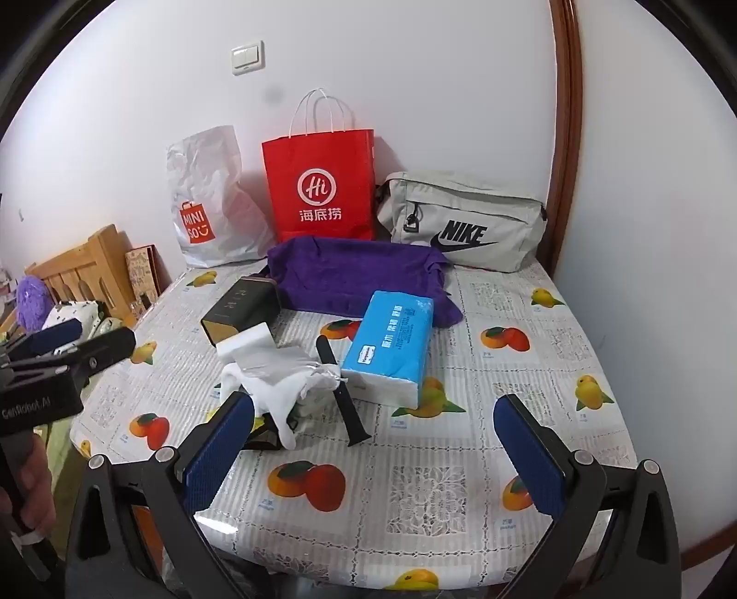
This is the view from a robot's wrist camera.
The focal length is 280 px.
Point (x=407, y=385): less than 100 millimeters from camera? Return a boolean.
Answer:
false
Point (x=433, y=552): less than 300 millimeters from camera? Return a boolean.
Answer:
true
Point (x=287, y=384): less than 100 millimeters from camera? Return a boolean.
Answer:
false
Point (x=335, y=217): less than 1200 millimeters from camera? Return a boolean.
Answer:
true
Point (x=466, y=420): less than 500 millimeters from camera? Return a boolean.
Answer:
true
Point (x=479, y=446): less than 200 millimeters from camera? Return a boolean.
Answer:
false
